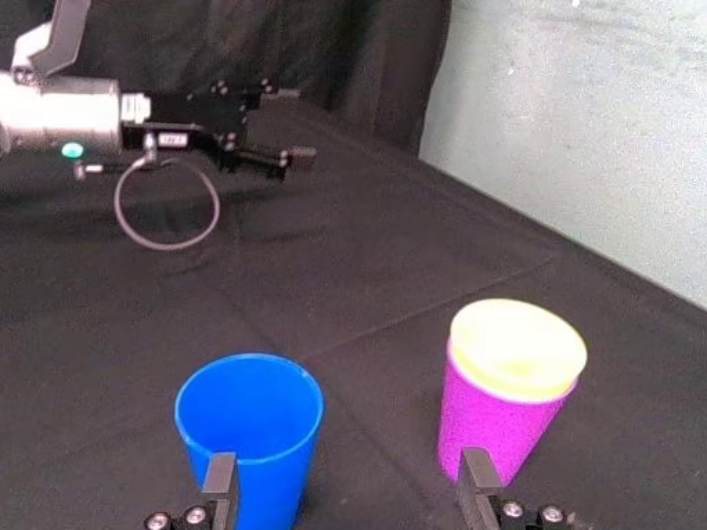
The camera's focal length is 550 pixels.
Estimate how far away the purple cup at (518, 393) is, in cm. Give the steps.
Actual size: about 5.8 cm
Edges: (442, 385), (566, 399)
Size in pixels = sqrt((566 - 442)^2 + (399 - 385)^2) = 125 px
Distance from the camera = focal length * actual size / size in pixels = 550 * 5.8 / 125 = 25.5 cm
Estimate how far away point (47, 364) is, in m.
0.366
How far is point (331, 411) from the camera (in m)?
0.345
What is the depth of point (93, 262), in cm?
47.3
